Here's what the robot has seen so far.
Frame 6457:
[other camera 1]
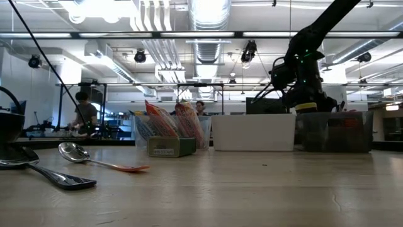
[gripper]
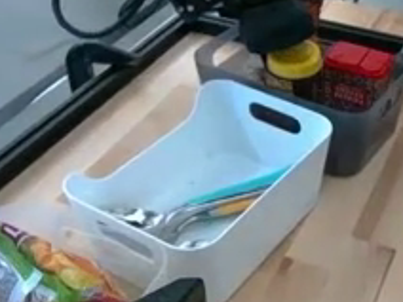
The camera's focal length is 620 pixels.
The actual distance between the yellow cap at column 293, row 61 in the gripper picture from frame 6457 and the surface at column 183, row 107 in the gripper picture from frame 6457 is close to 18.1 cm.
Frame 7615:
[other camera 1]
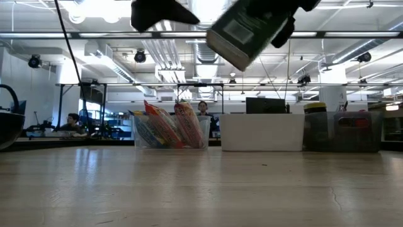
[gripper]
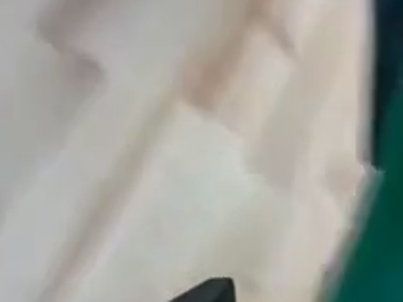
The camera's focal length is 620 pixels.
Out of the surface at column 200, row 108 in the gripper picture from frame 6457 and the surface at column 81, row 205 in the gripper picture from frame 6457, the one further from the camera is the surface at column 200, row 108 in the gripper picture from frame 6457.
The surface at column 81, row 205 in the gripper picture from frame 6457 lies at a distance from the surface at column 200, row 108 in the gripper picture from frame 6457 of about 16.8 cm.
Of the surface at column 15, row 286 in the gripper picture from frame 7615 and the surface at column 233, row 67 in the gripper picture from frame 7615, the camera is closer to the surface at column 15, row 286 in the gripper picture from frame 7615.
